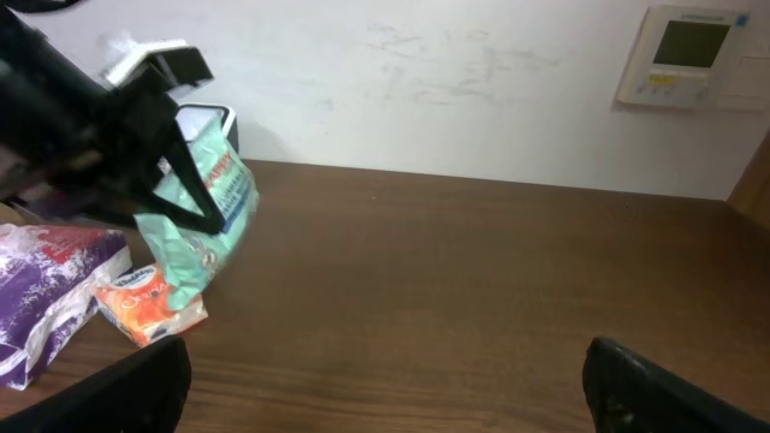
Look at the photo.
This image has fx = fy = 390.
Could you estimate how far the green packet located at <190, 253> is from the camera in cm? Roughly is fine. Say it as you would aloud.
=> twenty-six centimetres
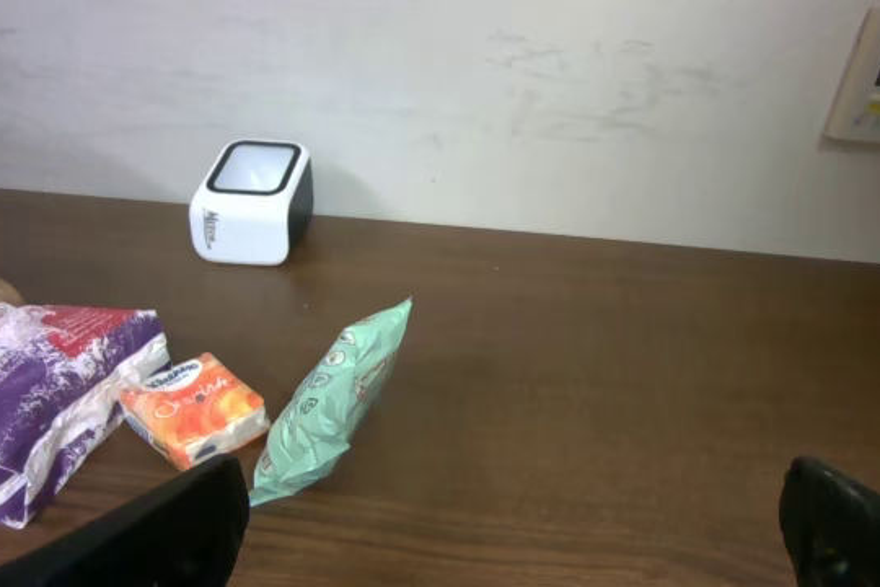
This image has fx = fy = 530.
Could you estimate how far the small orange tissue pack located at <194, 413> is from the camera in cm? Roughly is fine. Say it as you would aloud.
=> thirty centimetres
